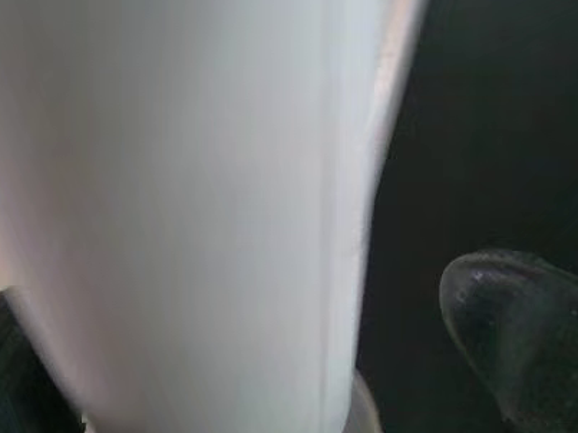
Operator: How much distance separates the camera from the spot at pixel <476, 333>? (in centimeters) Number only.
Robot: 9.2
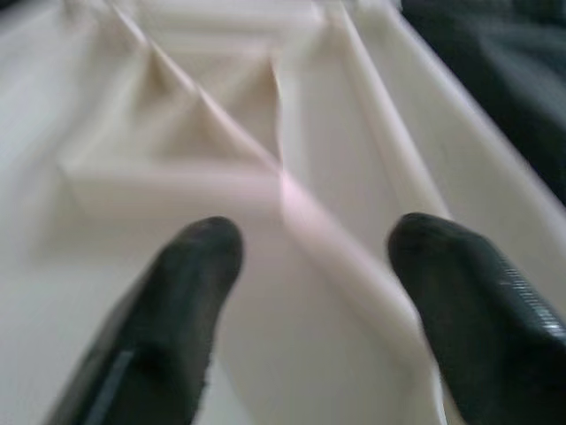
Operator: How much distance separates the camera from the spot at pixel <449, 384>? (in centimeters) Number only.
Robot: 6.8
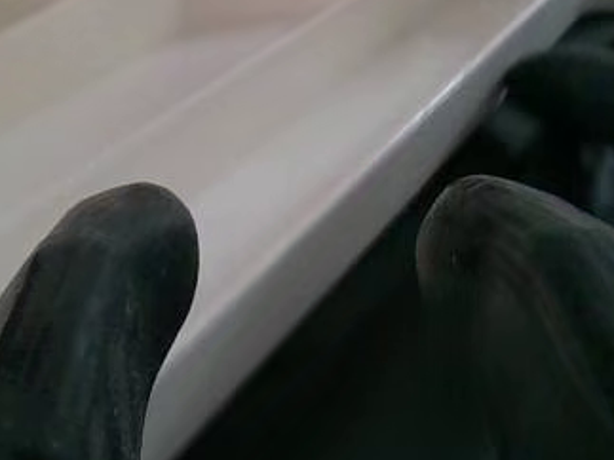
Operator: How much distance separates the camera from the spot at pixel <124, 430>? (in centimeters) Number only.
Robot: 6.8
